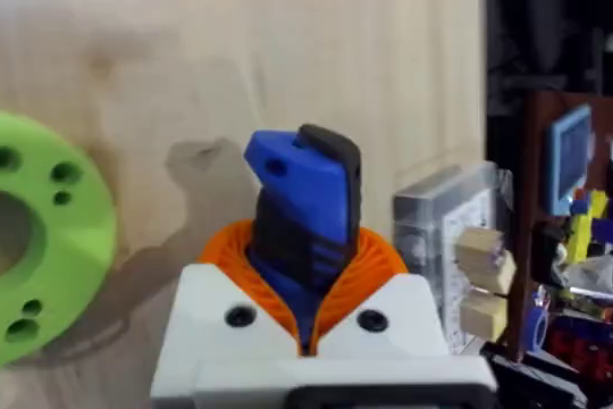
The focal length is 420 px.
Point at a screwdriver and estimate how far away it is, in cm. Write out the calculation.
Pixel: (301, 227)
Endpoints: (250, 240), (357, 240)
Size in pixels = 357 - 250 = 107 px
Physical size ≈ 4.2 cm
Depth = focal length · physical size / size in pixels = 420 · 4.2 / 107 = 16.5 cm
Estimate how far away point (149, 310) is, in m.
0.20
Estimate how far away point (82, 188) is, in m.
0.15
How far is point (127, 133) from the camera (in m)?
0.18
